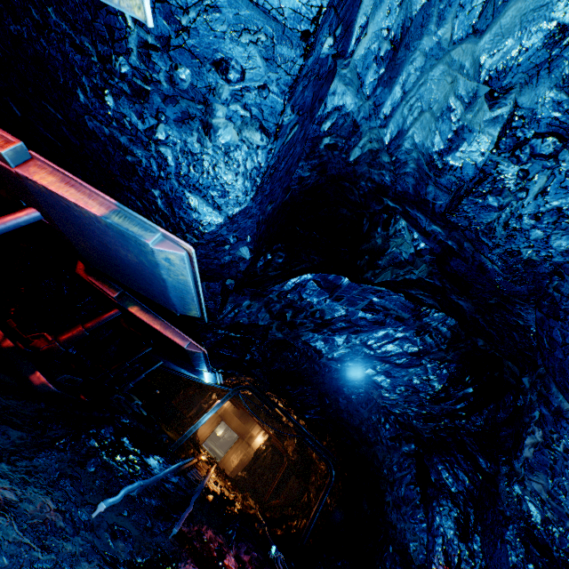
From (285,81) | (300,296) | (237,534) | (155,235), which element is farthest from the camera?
(237,534)

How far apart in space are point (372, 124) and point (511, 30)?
3.37 ft

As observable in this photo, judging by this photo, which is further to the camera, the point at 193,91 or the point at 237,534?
the point at 237,534

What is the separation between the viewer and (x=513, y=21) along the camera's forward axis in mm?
1639

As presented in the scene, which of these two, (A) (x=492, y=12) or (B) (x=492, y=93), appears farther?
(B) (x=492, y=93)

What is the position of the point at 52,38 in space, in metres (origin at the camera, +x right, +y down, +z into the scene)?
(-1.38, -1.45, 1.68)

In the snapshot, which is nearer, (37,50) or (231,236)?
(37,50)

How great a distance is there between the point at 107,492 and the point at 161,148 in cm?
424

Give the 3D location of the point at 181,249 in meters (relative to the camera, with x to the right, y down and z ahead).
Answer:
(-0.95, -0.32, 2.63)

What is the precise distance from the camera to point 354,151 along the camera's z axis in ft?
9.87

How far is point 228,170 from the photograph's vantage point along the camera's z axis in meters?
2.18

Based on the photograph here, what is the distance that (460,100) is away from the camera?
6.96 feet

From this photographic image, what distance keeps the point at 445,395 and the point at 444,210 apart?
102 inches

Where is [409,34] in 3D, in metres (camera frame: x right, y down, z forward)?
(0.81, -1.62, 1.85)

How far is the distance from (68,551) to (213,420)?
21457 mm

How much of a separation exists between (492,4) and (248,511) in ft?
47.1

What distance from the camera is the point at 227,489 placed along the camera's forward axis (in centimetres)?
1340

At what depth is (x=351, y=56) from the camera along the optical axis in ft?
6.10

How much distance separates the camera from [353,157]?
305cm

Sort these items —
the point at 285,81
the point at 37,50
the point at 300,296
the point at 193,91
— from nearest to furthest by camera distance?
the point at 285,81 < the point at 193,91 < the point at 37,50 < the point at 300,296

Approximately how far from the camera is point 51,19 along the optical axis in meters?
1.57

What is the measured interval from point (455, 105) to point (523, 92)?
0.42 metres

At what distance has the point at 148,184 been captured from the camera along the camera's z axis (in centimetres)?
241
